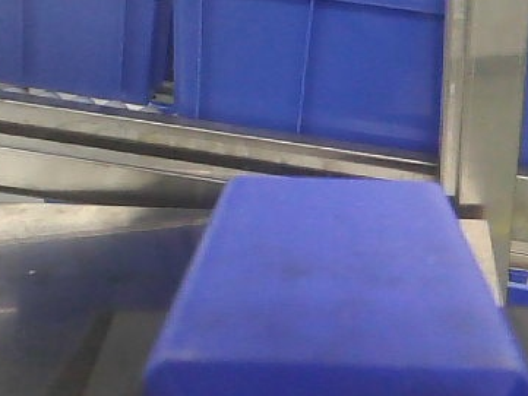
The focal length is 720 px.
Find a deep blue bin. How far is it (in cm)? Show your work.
Location: (340, 389)
Opposite edges: (151, 356), (521, 356)
Span in pixels = 521 - 151 = 370 px
Physical span ≈ 3.9 cm
Distance from the camera = focal length · physical span / span in pixels = 720 · 3.9 / 370 = 7.6 cm
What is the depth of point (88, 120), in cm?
67.1
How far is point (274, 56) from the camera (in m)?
0.661
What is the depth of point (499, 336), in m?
0.080
